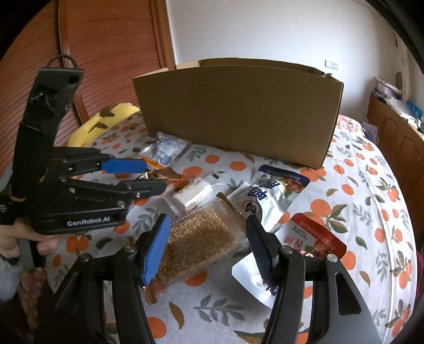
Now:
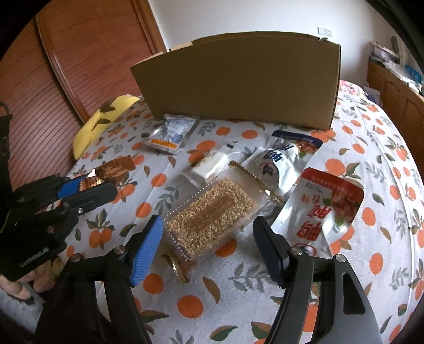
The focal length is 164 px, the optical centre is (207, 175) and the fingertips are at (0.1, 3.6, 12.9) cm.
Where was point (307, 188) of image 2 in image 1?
[293, 231]
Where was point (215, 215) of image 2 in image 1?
[192, 245]
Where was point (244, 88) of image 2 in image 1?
[239, 118]
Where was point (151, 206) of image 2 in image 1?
[129, 224]
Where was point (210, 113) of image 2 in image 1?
[203, 139]
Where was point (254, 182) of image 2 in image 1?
[236, 218]
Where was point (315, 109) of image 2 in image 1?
[309, 147]
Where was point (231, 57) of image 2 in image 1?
[231, 85]
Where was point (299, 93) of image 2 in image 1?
[293, 129]
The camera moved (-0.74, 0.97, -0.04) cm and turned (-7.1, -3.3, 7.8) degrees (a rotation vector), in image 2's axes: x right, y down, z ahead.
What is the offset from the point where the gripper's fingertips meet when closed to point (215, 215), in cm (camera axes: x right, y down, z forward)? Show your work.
Match in image 1: (192, 245)
Lens distortion: small
Without the rotation = (192, 245) rotated by (7.1, 3.3, -7.8) degrees = (210, 223)
Shift in y = 223 - 215 = 8 px, too small to triangulate
Depth by eye ~ 12.4 cm
Right of the camera = (x - centre x) * depth / focal length = (215 - 207) * 12.4 / 164 = 0.6 cm
Down from the camera = (y - centre y) * depth / focal length = (215 - 175) * 12.4 / 164 = 3.0 cm
From the fingertips = (right, down, depth) - fingertips = (0.6, 3.0, 12.4) - (0.1, 3.6, 12.9) = (0.5, -0.6, -0.5) cm
Between the fingers? yes
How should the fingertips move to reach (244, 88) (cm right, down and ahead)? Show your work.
Match in image 1: (239, 118)
Lens distortion: too large to triangulate
Depth by eye ~ 18.3 cm
Right of the camera ~ 4.7 cm
Down from the camera ~ -11.2 cm
From the fingertips = (right, down, depth) - fingertips = (4.7, -11.2, 18.3) - (0.1, 3.6, 12.9) = (4.6, -14.8, 5.4) cm
Between the fingers? no
